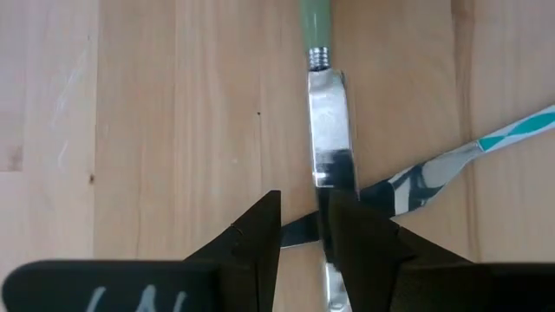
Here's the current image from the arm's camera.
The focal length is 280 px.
Is the robot's tool lined up with the teal-and-white striped handle near (x=512, y=130), allowing 5 centimeters of error?

no

How much further along its pointing direction must the tool tip go to reach the level of the teal-and-white striped handle near (x=512, y=130)? Answer in cm. Number only.

2.3

